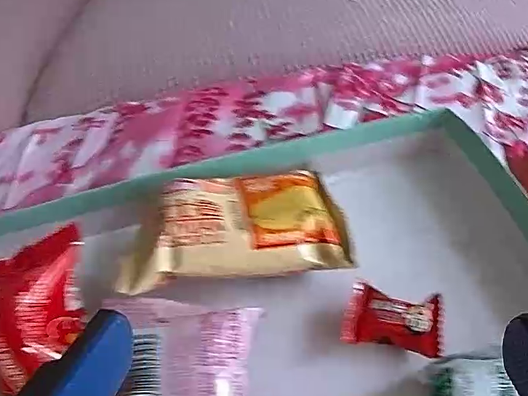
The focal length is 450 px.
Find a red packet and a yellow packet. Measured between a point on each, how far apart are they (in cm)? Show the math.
Red packet: pixel (377, 317), depth ≈ 17.6 cm
Yellow packet: pixel (252, 226), depth ≈ 18.7 cm
Gap across the image ≈ 6.4 cm
Depth gap = 18.7 - 17.6 = 1.1 cm
Straight-line distance = sqrt(gap across the image^2 + depth gap^2) = sqrt(6.4^2 + 1.1^2) = 6.5 cm
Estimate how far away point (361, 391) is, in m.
0.168
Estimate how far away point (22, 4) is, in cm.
54.3
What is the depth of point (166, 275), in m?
0.176
